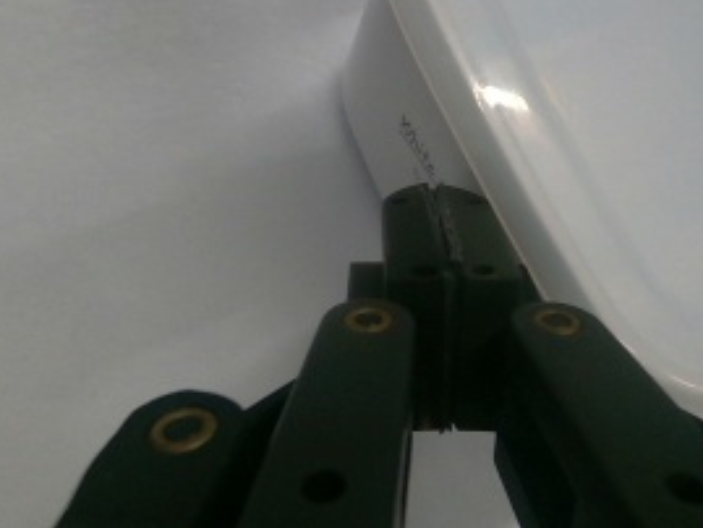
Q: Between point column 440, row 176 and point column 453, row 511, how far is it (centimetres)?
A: 7.5 centimetres
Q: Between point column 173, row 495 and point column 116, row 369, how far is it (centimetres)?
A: 7.0 centimetres
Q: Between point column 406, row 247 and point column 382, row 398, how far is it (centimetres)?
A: 3.3 centimetres
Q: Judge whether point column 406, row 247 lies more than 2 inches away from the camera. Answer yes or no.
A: Yes
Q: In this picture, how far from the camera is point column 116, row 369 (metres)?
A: 0.118 metres
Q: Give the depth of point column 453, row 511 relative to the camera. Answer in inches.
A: 5.0 inches
